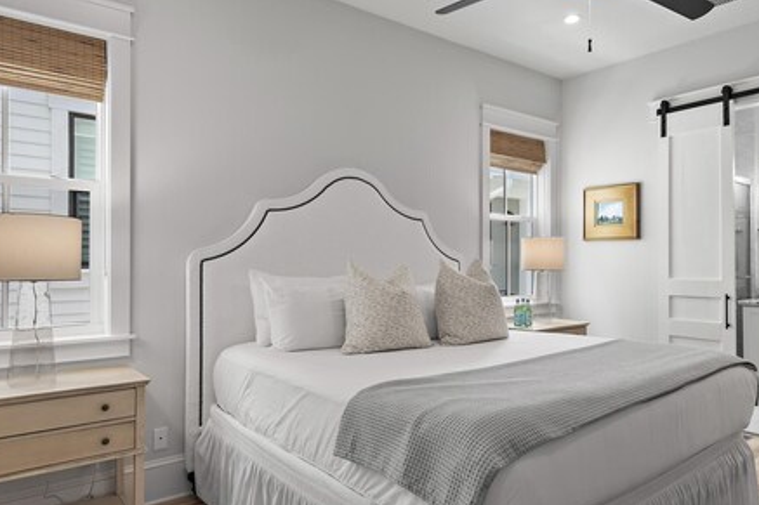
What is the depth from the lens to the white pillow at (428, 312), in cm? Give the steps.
Edges: (428, 284), (432, 340)
Actual span across the line of sight ≈ 31.9 cm
Apparent span = √((432 − 428)² + (340 − 284)²) = 56 px
Focal length ≈ 580 px
Distance from the camera = focal length × actual span ÷ apparent span = 580 × 31.9 ÷ 56 = 330.4 cm
